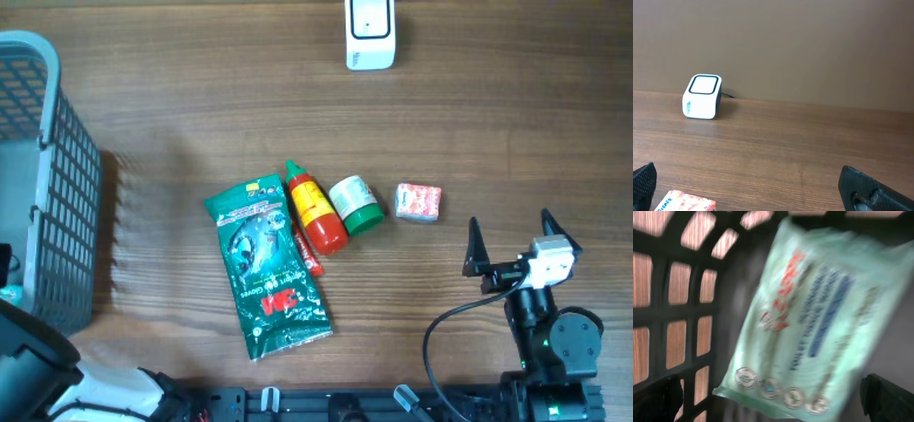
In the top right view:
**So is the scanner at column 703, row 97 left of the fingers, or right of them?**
Left, I think.

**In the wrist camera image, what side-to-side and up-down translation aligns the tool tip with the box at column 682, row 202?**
Slide 0.089 m left and 0.153 m down.

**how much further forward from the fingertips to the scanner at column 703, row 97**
0.385 m or so.

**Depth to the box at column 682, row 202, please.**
That's 0.254 m.

